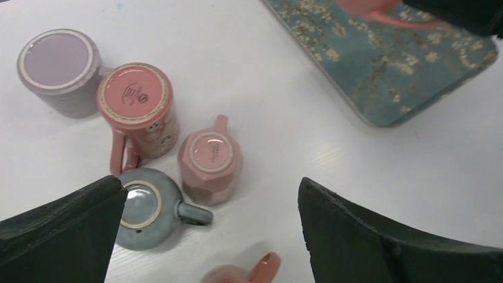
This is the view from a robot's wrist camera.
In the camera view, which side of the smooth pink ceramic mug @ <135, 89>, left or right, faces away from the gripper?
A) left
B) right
A)
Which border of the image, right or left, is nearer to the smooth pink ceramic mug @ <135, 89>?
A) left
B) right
A)
